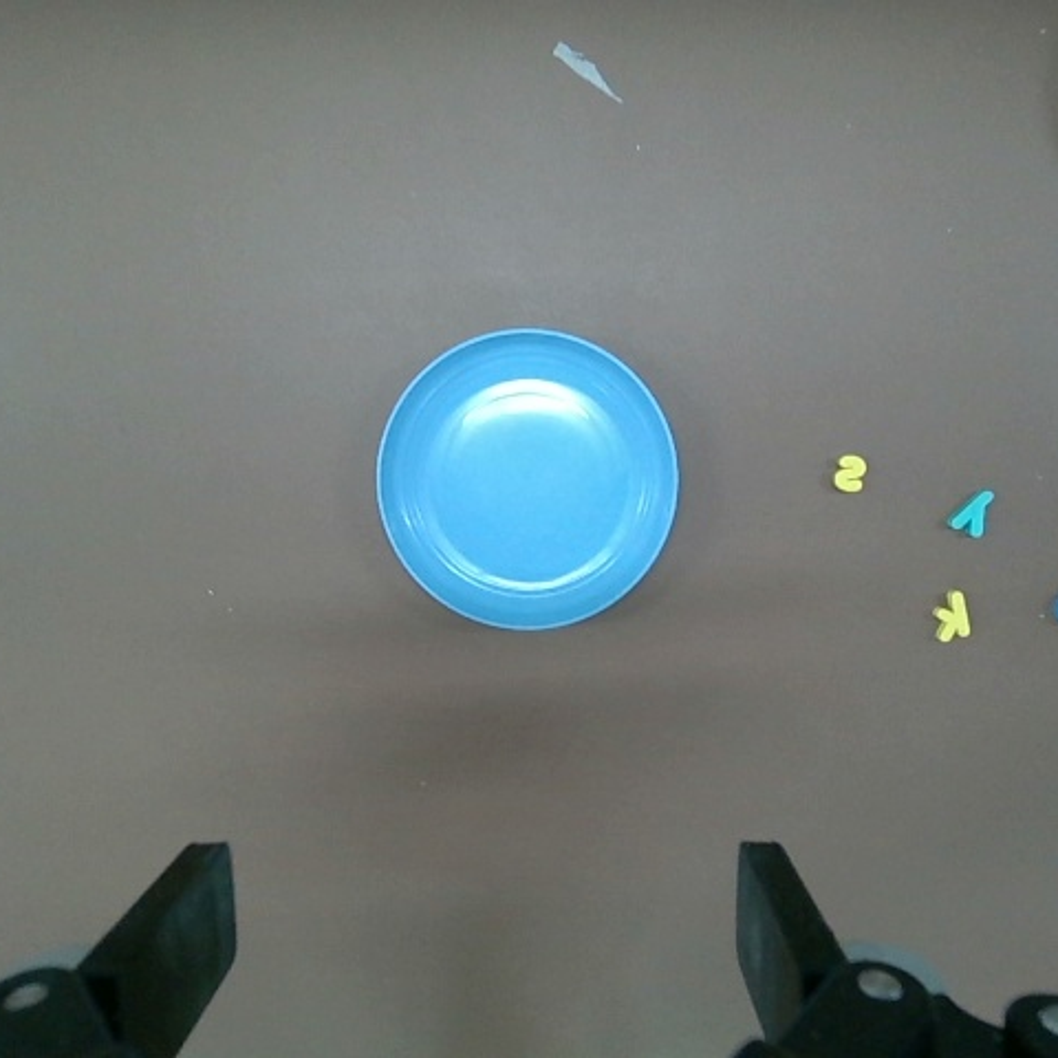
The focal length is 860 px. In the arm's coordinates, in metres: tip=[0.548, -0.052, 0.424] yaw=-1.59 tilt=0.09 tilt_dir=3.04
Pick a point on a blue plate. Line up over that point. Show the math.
Blue plate: at (525, 477)
Where the gripper would land: (532, 522)
Error right in the picture ≈ -0.004 m
Error up in the picture ≈ 0.031 m
Picture right, in the arm's axes = (cos(yaw), sin(yaw)) = (cos(-1.59), sin(-1.59)) = (-0.019, -1.000)
Picture up, in the arm's axes = (-sin(yaw), cos(yaw)) = (1.000, -0.019)
Move = error right · picture right + error up · picture up = -0.004 · (-0.019, -1.000) + 0.031 · (1.000, -0.019) = (0.031, 0.003) m
New position = tip + move = (0.548, -0.052) + (0.031, 0.003) = (0.579, -0.049) m
Distance to move = √(0.031² + 0.003²) = 0.031 m
Lined up before the move (within 0.02 m)? 0.031 ≥ 0.02, so no
